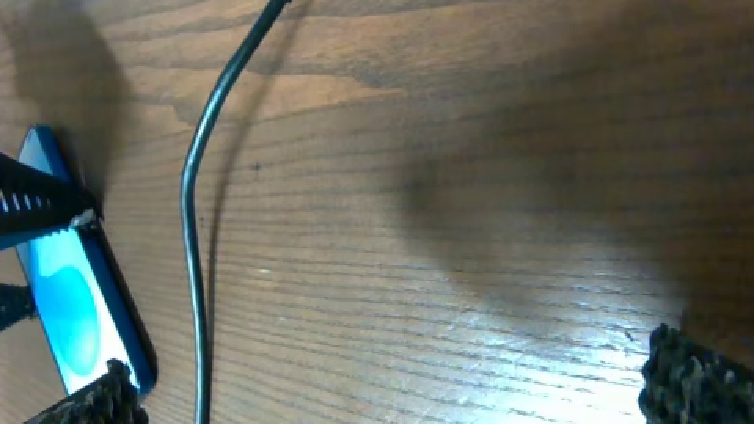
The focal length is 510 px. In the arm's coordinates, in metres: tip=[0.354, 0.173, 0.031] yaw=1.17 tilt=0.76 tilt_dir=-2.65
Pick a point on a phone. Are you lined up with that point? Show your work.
Phone: pixel (91, 325)
Where the gripper would land if lowered vertically: (477, 354)
Error right in the picture ≈ -0.191 m
Error up in the picture ≈ -0.016 m, ignoring height (the point only appears above the landing spot because of the viewpoint)
Picture right, in the arm's axes = (cos(yaw), sin(yaw)) = (cos(1.17), sin(1.17)) = (0.390, 0.921)
Picture up, in the arm's axes = (-sin(yaw), cos(yaw)) = (-0.921, 0.390)
Move = error right × picture right + error up × picture up = -0.191 × (0.390, 0.921) + (-0.016) × (-0.921, 0.390) = (-0.060, -0.182) m
Goal = tip + move = (0.354, 0.173) + (-0.060, -0.182) = (0.294, -0.009) m
Length of the move = √((-0.060)² + (-0.182)²) = 0.192 m
Lined up (within 0.02 m)? 0.192 ≥ 0.02, so no
